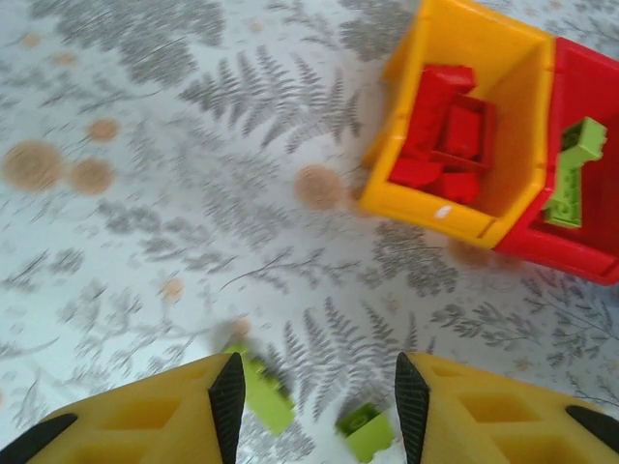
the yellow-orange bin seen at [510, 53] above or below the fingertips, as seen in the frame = above
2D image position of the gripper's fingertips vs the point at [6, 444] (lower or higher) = higher
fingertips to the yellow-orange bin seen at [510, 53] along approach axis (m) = 0.290
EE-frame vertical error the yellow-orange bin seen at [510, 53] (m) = 0.070 up
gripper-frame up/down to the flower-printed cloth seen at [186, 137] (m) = 0.008 up
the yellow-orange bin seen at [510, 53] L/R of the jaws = right
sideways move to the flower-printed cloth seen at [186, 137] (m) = 0.106 left
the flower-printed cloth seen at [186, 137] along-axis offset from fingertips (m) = 0.238
